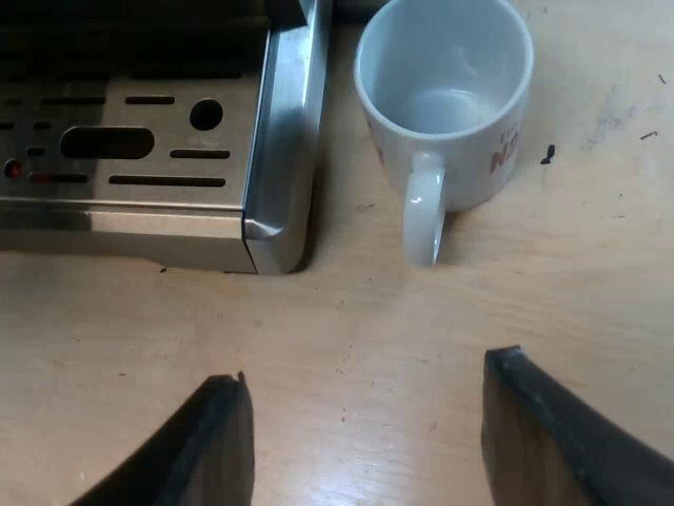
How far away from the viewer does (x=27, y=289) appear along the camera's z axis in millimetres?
406

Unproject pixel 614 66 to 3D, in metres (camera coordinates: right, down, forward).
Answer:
(0.157, -0.116, 0.382)

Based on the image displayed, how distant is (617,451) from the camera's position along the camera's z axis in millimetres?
80

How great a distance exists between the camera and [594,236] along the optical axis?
356 millimetres

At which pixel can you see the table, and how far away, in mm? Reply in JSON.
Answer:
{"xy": [348, 316], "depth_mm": 367}

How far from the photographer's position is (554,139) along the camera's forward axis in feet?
1.233

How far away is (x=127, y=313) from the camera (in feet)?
1.280

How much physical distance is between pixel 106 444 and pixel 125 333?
0.209 ft

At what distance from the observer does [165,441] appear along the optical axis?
0.299 feet

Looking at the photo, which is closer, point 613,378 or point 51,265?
point 613,378

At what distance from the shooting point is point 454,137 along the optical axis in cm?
28.5

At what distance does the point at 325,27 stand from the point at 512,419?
33.3 cm

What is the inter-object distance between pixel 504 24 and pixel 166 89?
185 mm

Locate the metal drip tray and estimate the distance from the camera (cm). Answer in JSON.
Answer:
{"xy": [137, 137], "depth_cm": 36.2}

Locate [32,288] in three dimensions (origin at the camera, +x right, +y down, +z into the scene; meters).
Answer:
(-0.197, 0.015, 0.406)

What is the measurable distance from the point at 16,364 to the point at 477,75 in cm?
32.1

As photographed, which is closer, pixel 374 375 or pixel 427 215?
pixel 427 215

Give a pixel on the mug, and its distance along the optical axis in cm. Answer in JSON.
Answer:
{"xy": [442, 105], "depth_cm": 38.4}

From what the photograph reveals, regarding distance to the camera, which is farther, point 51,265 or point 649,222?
point 51,265

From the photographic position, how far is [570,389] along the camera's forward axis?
1.104 ft
